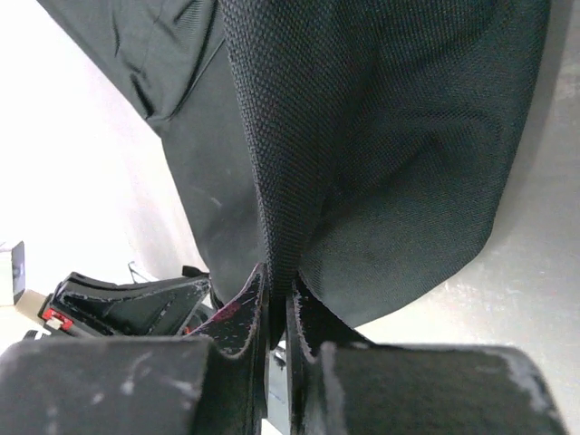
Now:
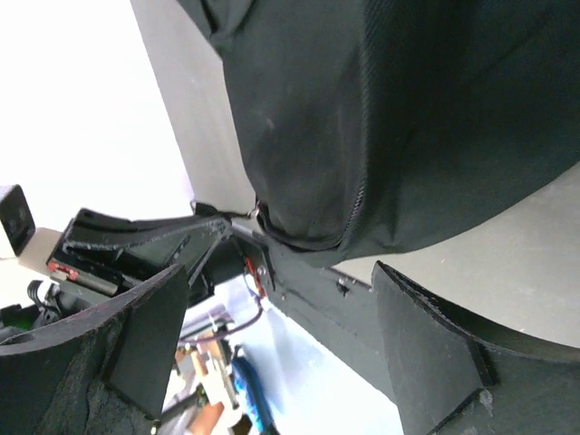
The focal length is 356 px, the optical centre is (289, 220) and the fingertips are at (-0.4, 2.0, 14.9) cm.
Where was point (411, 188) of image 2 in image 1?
[333, 272]
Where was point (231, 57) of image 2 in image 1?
[169, 138]
